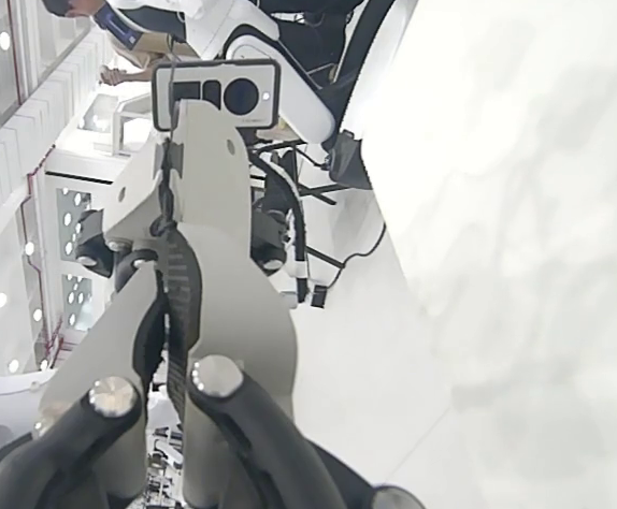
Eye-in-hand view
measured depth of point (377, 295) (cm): 209.6
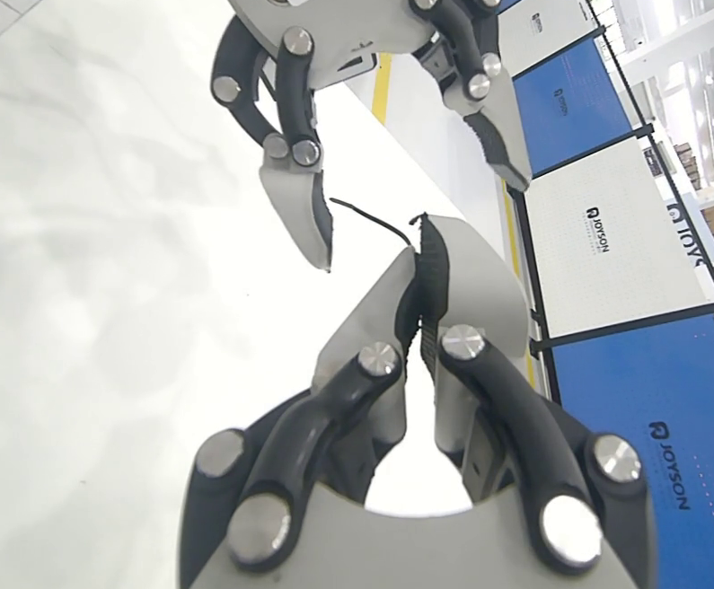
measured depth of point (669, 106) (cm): 378.4
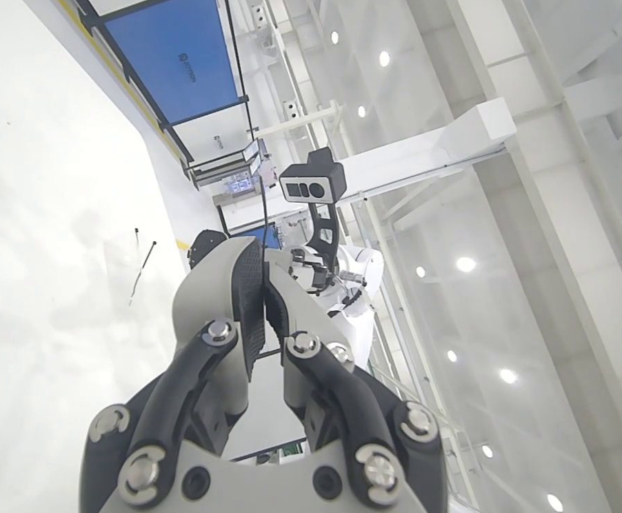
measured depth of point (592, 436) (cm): 323.1
